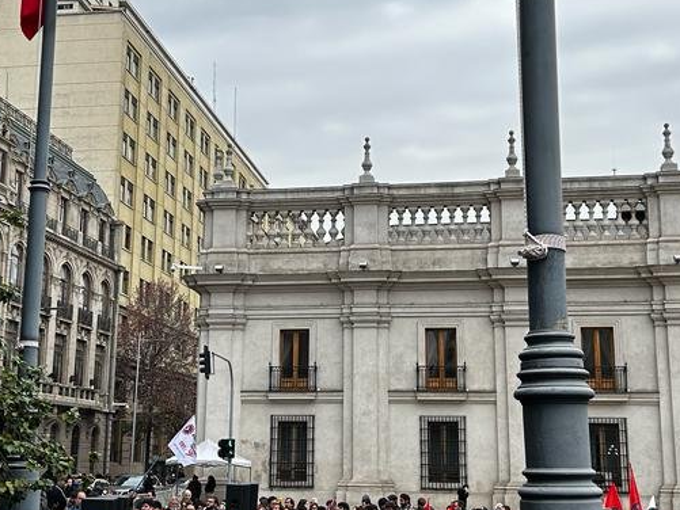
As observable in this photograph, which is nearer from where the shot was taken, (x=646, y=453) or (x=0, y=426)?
(x=0, y=426)

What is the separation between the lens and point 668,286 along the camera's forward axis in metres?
26.2

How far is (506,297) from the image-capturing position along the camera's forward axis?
26.9 m

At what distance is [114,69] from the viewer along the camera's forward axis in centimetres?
5844

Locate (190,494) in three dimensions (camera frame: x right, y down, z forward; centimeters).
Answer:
(-373, 597, 2344)

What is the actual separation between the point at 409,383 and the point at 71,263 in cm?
2823

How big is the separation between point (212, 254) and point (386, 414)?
7.02 metres

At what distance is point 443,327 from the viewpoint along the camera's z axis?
27403 mm

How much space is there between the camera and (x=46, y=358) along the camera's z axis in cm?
4728

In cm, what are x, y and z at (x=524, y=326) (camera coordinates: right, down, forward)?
(519, 200, 2653)

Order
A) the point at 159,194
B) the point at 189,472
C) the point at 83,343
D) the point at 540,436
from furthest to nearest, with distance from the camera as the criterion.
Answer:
1. the point at 159,194
2. the point at 83,343
3. the point at 189,472
4. the point at 540,436

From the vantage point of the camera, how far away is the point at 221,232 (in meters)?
28.5

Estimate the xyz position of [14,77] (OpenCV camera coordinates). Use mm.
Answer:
(-19642, -10679, 56189)

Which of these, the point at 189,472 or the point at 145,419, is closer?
the point at 189,472

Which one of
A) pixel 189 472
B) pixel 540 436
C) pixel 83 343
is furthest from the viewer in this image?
pixel 83 343

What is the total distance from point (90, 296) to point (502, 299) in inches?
1252

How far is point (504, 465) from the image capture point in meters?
25.8

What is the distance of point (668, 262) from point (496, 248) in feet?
15.4

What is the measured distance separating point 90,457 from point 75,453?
201 cm

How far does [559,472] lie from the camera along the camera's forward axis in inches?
230

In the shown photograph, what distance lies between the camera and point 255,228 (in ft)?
94.6

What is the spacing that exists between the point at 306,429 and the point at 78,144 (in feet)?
119

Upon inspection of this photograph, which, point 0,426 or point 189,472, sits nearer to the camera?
point 0,426
